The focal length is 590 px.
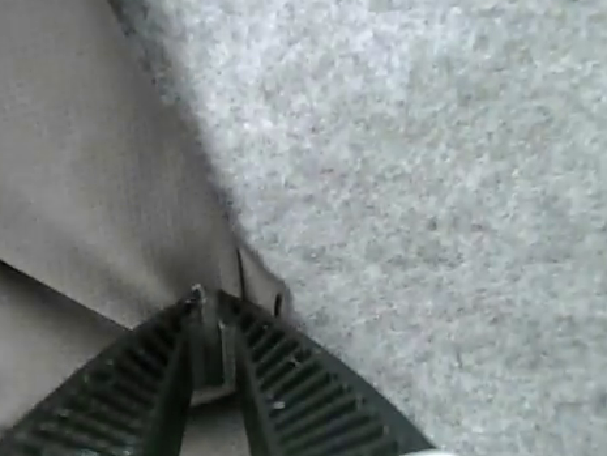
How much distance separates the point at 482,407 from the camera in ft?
0.42

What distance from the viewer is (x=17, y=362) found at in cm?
11.9

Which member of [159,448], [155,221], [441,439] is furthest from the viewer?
[441,439]

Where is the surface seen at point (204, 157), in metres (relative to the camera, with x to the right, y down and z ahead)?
(-0.020, -0.014, 0.119)

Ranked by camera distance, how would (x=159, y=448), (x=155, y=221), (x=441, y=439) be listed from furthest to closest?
(x=441, y=439), (x=155, y=221), (x=159, y=448)

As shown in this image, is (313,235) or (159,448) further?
(313,235)

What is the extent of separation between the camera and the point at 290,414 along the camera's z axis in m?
0.09

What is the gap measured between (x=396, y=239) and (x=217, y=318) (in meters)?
0.04

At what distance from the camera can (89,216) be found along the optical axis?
0.350 ft

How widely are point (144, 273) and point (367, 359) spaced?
50mm

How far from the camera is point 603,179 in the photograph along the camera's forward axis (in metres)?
0.12

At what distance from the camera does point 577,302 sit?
12.5 centimetres

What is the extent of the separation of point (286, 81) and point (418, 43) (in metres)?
0.03

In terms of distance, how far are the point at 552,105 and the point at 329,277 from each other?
0.05m

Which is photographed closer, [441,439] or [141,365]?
[141,365]

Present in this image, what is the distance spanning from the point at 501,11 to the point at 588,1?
0.01m

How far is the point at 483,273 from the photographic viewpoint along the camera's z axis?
0.405 ft

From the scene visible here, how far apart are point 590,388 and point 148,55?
0.367 feet

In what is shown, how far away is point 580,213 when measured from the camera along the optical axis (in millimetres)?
121

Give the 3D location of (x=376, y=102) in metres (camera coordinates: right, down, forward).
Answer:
(0.014, -0.024, 0.116)

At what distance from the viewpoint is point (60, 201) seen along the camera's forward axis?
106 millimetres

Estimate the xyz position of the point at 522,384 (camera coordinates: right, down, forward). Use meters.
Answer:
(0.044, 0.032, 0.128)
